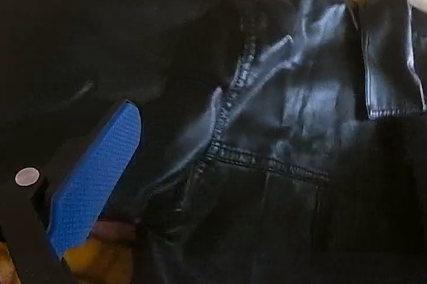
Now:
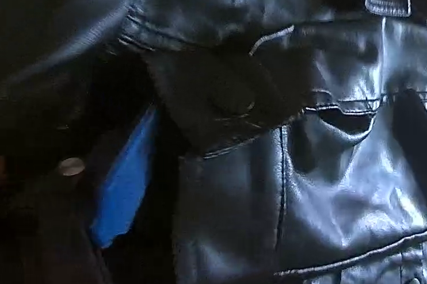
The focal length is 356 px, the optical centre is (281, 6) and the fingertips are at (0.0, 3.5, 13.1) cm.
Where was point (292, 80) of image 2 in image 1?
[325, 174]
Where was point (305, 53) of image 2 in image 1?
[335, 155]
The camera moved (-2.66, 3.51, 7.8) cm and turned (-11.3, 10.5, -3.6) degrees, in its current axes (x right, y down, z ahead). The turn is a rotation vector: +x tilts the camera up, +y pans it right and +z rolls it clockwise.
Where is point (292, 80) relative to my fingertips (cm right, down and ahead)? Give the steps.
Match in image 1: (325, 174)
Lens distortion: too large to triangulate
Estimated depth ~ 16.1 cm
Right of the camera = (x - centre x) * depth / focal length = (292 - 281) * 16.1 / 356 = 0.5 cm
Down from the camera = (y - centre y) * depth / focal length = (80 - 6) * 16.1 / 356 = 3.3 cm
Offset = (right, down, depth) - fingertips = (0.5, 3.3, 16.1) - (0.0, 3.5, 13.1) = (0.5, -0.2, 3.0) cm
Between the fingers? no
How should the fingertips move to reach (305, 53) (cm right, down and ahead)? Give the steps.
Match in image 1: (335, 155)
Lens distortion: noticeable, but triangulation still works here
Corrected for the turn = (335, 155) rotated by (11.3, -10.5, 3.6) degrees = (261, 78)
Disparity in x = 261 - 305 = -44 px
Pixels from centre = 261 - 281 = -20 px
Depth = (focal length * move right - pixels from centre * move ahead) / disparity = (356 * (-2.66) - (-20) * 7.8) / (-44) = (-946.96 - (-156)) / (-44) = -790.96 / (-44) = 18.0 cm
Right of the camera = (x - centre x) * depth / focal length = (305 - 281) * 18.0 / 356 = 1.2 cm
Down from the camera = (y - centre y) * depth / focal length = (53 - 6) * 18.0 / 356 = 2.4 cm
Offset = (right, down, depth) - fingertips = (1.2, 2.4, 18.0) - (0.0, 3.5, 13.1) = (1.2, -1.1, 4.9) cm
Between the fingers? no
